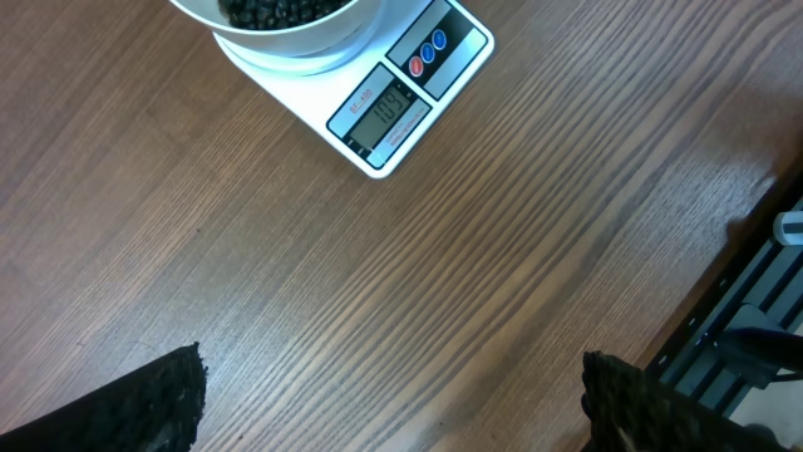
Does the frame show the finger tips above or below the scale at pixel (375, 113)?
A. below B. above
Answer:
A
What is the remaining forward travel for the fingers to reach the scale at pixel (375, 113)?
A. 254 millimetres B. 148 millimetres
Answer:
A
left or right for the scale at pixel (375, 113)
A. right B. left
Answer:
B
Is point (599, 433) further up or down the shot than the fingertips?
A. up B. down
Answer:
B
